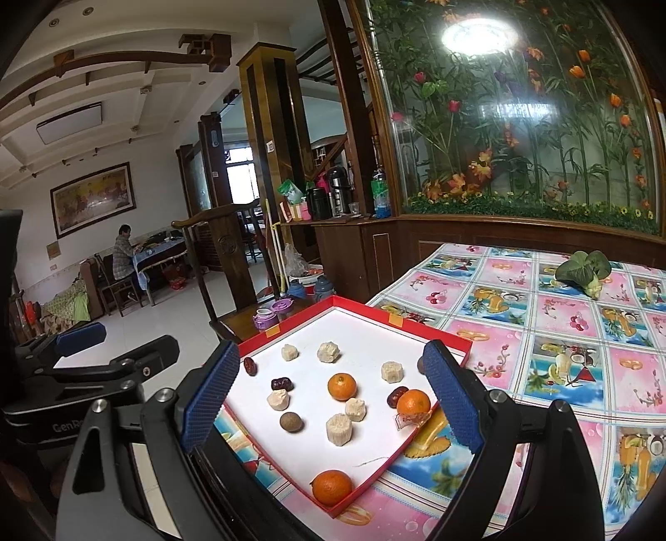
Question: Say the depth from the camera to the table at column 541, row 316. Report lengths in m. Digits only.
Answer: 0.32

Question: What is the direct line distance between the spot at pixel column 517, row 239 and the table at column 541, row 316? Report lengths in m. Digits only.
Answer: 1.00

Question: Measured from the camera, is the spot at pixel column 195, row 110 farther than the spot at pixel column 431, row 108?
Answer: Yes

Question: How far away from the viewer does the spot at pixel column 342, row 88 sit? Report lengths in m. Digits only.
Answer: 1.42

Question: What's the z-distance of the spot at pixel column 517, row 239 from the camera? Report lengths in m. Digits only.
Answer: 1.07

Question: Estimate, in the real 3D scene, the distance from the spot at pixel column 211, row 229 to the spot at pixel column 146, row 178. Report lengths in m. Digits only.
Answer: 4.23

